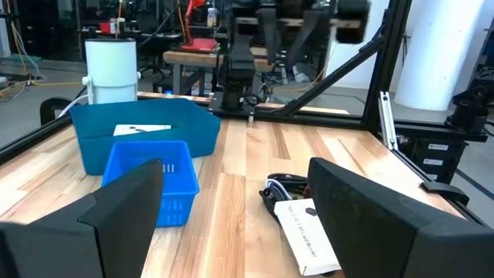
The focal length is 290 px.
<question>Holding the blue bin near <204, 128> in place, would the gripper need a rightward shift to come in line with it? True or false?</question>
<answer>False.</answer>
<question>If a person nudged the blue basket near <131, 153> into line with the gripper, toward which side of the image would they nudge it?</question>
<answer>right</answer>
